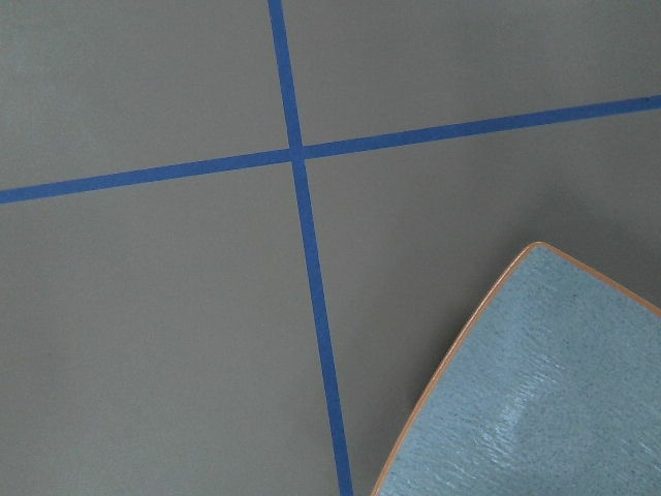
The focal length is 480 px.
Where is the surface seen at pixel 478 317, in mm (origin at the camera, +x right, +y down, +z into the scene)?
(96, 44, 309)

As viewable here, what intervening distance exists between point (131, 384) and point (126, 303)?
6.3 centimetres

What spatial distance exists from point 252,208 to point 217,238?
0.115ft

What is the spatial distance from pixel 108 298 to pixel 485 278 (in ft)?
0.945

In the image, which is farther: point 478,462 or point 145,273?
point 145,273

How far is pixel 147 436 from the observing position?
1.206 feet

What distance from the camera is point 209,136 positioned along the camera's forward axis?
36.5 centimetres

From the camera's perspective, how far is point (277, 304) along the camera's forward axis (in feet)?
1.201

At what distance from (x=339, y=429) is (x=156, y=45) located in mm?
324

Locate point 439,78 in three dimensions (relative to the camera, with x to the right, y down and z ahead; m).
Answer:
(0.083, -0.131, 0.364)

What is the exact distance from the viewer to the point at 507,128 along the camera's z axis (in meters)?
0.364

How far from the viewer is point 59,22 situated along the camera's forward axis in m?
0.364

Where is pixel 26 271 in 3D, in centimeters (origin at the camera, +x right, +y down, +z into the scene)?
(-23.3, 1.6, 36.6)

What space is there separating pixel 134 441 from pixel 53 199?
0.195m

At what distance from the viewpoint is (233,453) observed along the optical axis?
1.207 feet

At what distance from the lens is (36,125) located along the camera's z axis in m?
0.365

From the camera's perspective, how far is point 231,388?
36.7cm

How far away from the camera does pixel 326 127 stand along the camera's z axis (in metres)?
0.365

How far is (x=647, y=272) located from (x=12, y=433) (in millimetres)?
504

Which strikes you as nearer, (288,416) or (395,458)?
(395,458)
